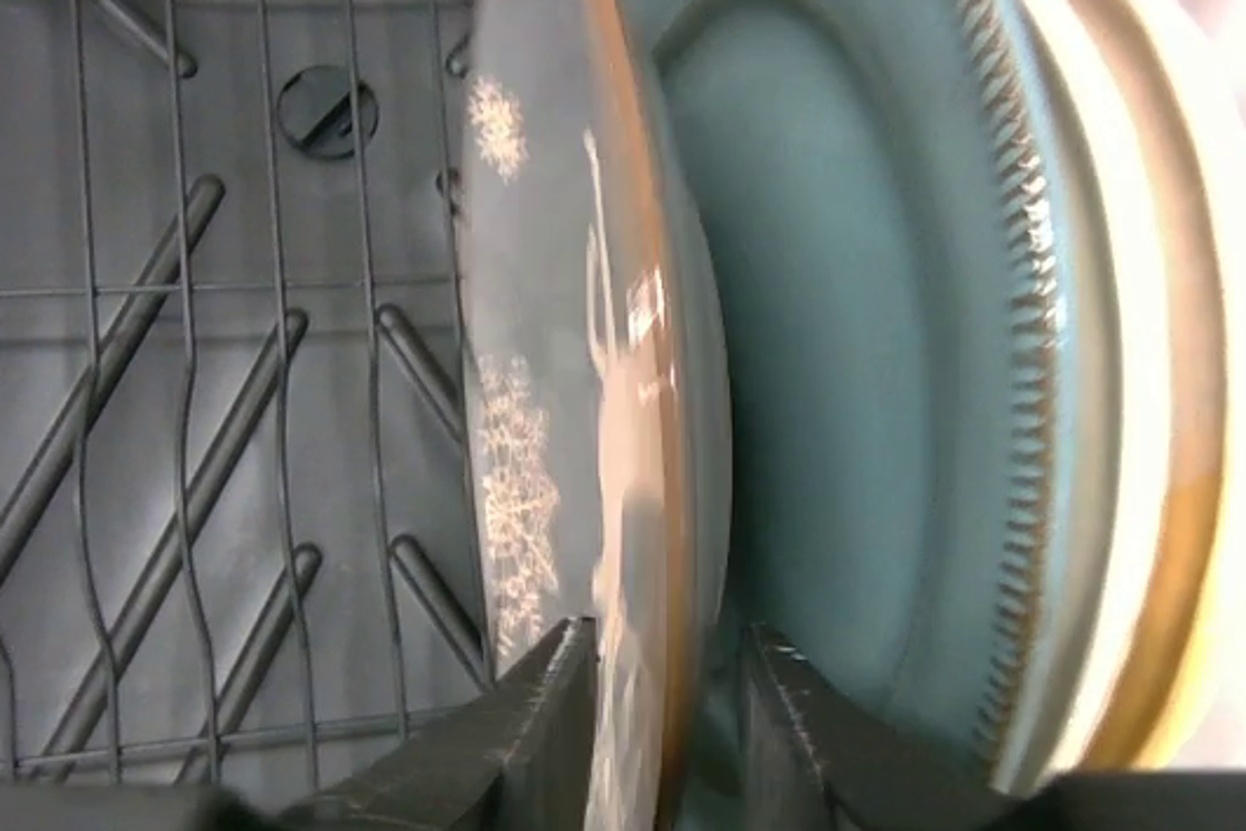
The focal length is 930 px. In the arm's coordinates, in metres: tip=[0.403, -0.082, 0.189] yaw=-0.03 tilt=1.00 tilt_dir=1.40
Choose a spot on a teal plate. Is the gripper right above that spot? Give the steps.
Teal plate: at (855, 102)
Where the gripper would land: (663, 639)
Error right in the picture ≈ 0.025 m
Error up in the picture ≈ 0.079 m
Picture right, in the arm's axes = (cos(yaw), sin(yaw)) = (cos(-0.03), sin(-0.03)) = (1.000, -0.030)
Picture up, in the arm's axes = (-sin(yaw), cos(yaw)) = (0.030, 1.000)
Move = error right * picture right + error up * picture up = 0.025 * (1.000, -0.030) + 0.079 * (0.030, 1.000) = (0.027, 0.078) m
New position = tip + move = (0.403, -0.082) + (0.027, 0.078) = (0.430, -0.004) m
Length of the move = sqrt(0.027^2 + 0.078^2) = 0.083 m
Lined up (within 0.02 m)? 0.083 >= 0.02, so no
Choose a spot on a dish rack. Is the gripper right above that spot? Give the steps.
Dish rack: at (198, 571)
Where the gripper would land: (663, 639)
Error right in the picture ≈ -0.118 m
Error up in the picture ≈ 0.021 m
Picture right, in the arm's axes = (cos(yaw), sin(yaw)) = (cos(-0.03), sin(-0.03)) = (1.000, -0.030)
Picture up, in the arm's axes = (-sin(yaw), cos(yaw)) = (0.030, 1.000)
Move = error right * picture right + error up * picture up = -0.118 * (1.000, -0.030) + 0.021 * (0.030, 1.000) = (-0.117, 0.025) m
New position = tip + move = (0.403, -0.082) + (-0.117, 0.025) = (0.286, -0.057) m
Length of the move = sqrt((-0.117)^2 + 0.025^2) = 0.120 m
Lined up (within 0.02 m)? 0.120 >= 0.02, so no
